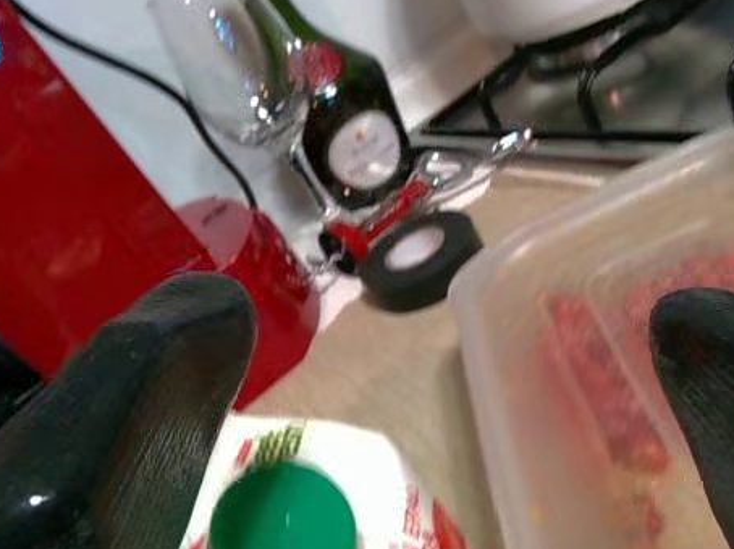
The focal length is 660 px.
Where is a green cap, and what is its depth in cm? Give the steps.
Location: (280, 538)
Endpoints: (207, 542), (356, 542)
Span in pixels = 356 - 207 = 149 px
Actual span ≈ 2.8 cm
Depth = focal length * actual span / span in pixels = 660 * 2.8 / 149 = 12.4 cm
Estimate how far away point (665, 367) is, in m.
0.096
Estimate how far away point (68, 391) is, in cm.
6.3
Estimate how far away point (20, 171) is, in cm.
29.5
